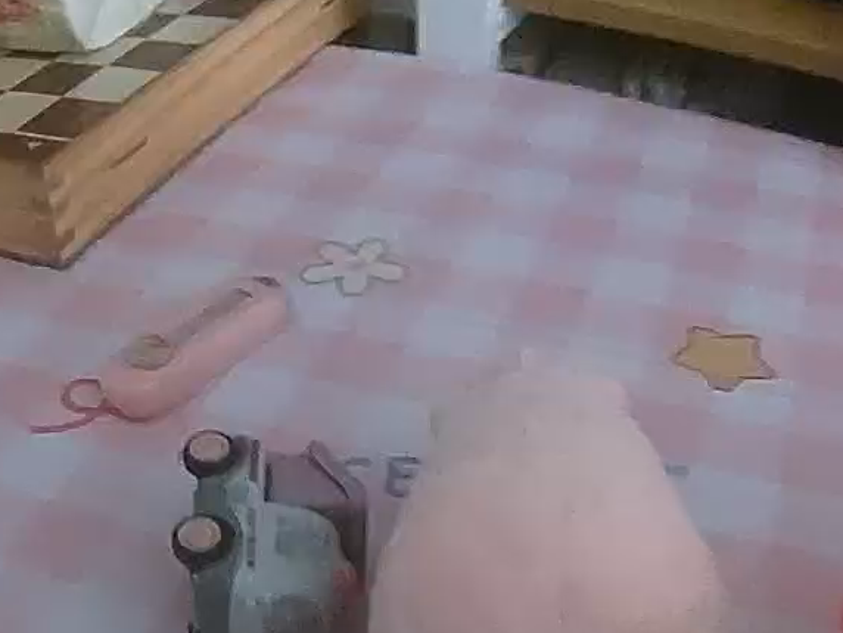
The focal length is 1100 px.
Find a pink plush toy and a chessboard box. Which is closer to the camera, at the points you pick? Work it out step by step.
Pink plush toy: pixel (548, 602), depth: about 22.0 cm
Chessboard box: pixel (16, 155), depth: about 37.6 cm
Compare the depths: 22.0 < 37.6
Answer: pink plush toy
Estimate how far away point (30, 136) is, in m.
0.385
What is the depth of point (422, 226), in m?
0.432
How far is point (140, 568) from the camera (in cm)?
30.0
